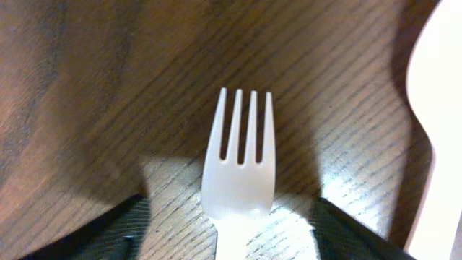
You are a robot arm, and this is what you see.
(1) If a scanner moves across this frame left to right, which of the white plastic fork @ (x=238, y=184) or the white spoon @ (x=435, y=64) gets scanned earlier?
Solution: The white plastic fork.
(2) If this photo were rotated 90 degrees counterclockwise, would the white spoon @ (x=435, y=64) be below or above the white plastic fork @ (x=238, y=184)?
Solution: Above.
